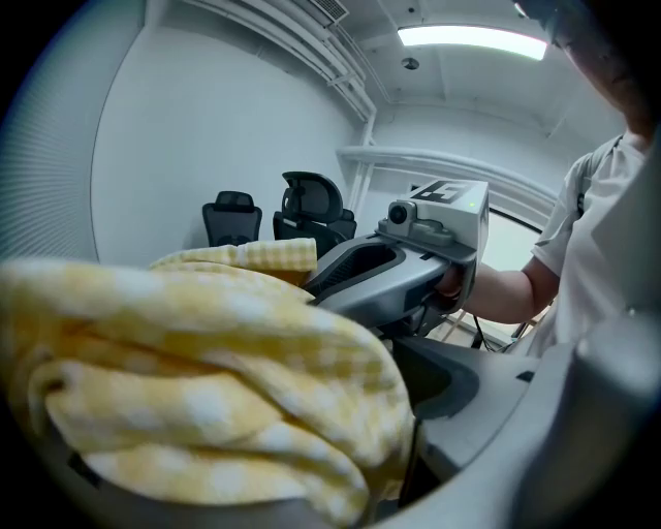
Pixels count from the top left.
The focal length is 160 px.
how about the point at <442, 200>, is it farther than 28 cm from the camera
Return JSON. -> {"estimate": false}
